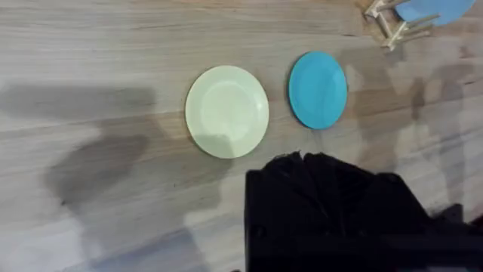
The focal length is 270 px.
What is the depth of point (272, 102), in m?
0.382
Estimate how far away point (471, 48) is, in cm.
63.8
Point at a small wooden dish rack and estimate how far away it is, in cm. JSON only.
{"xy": [392, 27], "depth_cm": 49.4}
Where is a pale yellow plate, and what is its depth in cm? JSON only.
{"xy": [226, 111], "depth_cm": 34.6}
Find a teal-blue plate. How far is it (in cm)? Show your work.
Location: (317, 89)
Edges: (317, 51), (317, 129)
Apparent size = 129 - 51 = 78 px
Actual size ≈ 11.5 cm
Depth = focal length · actual size / apparent size = 270 · 11.5 / 78 = 39.8 cm
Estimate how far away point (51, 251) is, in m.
0.264
